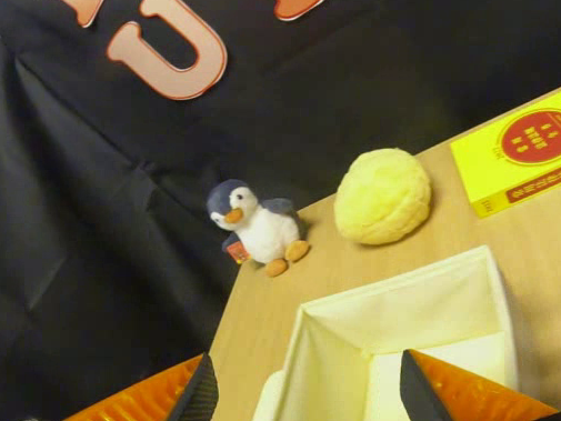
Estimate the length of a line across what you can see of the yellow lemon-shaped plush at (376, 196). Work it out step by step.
True size ≈ 14.4 cm
Edges: (336, 196), (430, 196)
Size in the image = 430 - 336 = 94 px
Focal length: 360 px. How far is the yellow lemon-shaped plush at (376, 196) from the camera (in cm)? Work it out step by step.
Distance from the camera = focal length * true size / size in the image = 360 * 14.4 / 94 = 55.1 cm
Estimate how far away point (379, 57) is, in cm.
67.3
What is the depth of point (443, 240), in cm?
51.3
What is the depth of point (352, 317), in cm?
33.3
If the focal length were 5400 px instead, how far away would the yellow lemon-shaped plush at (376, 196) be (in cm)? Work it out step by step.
Distance from the camera = focal length * true size / size in the image = 5400 * 14.4 / 94 = 827.2 cm
